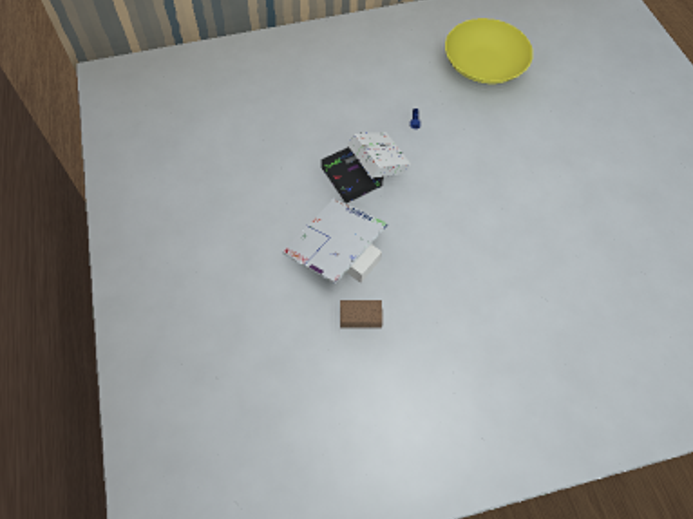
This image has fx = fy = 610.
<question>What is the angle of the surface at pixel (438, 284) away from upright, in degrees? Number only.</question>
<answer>90</answer>
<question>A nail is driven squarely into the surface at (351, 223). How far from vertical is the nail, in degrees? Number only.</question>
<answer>20</answer>
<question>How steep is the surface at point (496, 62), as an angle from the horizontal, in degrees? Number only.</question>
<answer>2</answer>
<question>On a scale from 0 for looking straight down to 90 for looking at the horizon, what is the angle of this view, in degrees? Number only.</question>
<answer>26</answer>
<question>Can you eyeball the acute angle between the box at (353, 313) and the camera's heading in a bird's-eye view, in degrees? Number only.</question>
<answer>84</answer>
